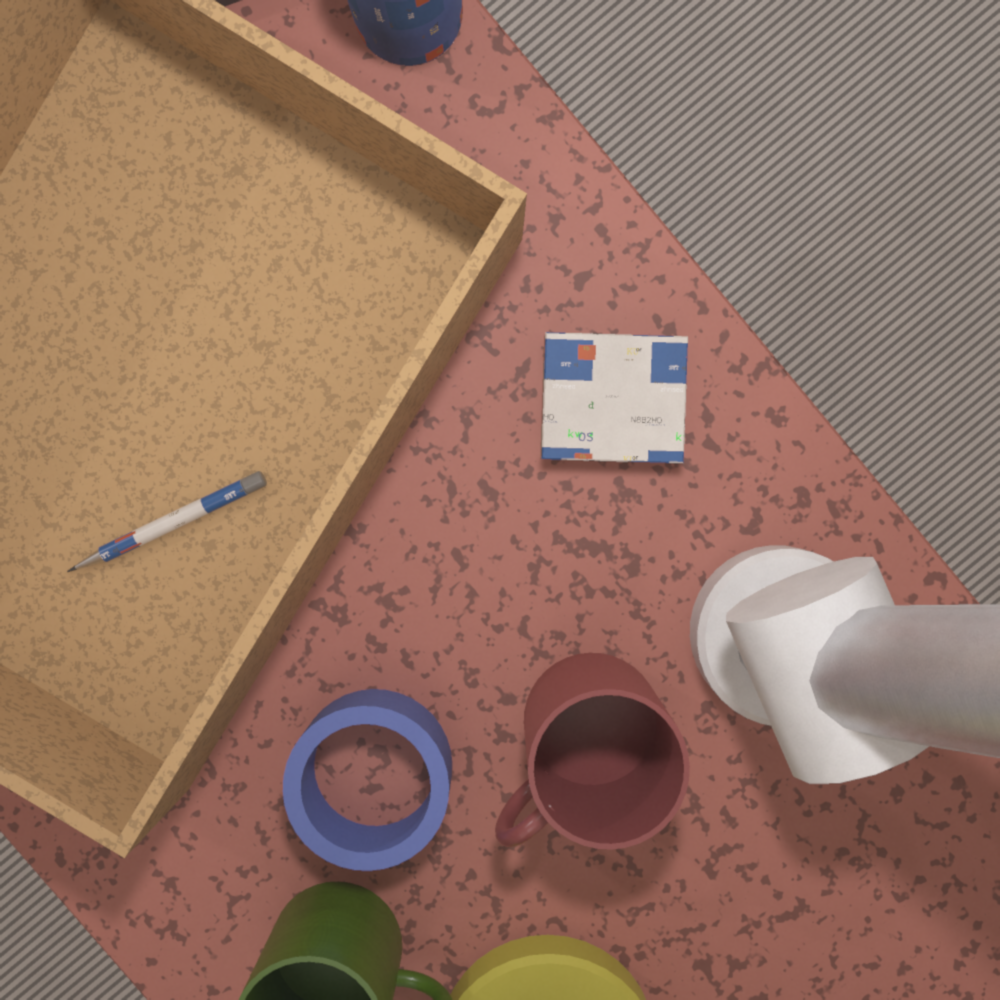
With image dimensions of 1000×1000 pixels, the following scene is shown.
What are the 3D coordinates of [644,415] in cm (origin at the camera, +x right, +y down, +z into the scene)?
(8.6, -5.0, 66.6)

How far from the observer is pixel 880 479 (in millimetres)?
1350

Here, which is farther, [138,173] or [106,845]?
[138,173]

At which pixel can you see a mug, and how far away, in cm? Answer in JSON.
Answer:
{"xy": [597, 757], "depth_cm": 69.5}

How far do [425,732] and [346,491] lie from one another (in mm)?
163

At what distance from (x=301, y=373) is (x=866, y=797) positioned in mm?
440

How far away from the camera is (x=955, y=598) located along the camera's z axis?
0.695 meters

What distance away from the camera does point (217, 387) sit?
2.256 ft

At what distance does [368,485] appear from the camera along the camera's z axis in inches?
26.14

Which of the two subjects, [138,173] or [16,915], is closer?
[138,173]

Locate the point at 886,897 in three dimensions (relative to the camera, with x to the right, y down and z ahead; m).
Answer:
(0.243, 0.250, 0.702)

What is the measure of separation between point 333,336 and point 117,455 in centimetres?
15.2

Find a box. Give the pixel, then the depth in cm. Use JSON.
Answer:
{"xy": [614, 397], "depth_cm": 66.5}

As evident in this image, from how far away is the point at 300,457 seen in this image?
68.9 centimetres

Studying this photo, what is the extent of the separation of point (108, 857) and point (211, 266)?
0.374 metres

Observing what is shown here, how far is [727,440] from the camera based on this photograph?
2.269 ft

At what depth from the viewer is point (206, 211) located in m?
0.683

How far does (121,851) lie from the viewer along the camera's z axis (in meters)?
0.580
